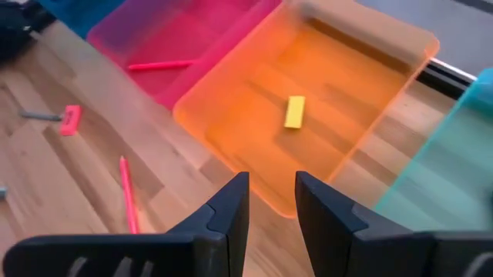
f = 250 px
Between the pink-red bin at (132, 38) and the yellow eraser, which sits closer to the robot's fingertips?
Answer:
the yellow eraser
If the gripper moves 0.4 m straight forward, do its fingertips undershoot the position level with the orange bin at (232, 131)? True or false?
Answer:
false
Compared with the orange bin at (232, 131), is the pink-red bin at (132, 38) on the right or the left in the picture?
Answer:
left
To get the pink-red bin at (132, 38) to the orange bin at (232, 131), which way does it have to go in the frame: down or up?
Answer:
down
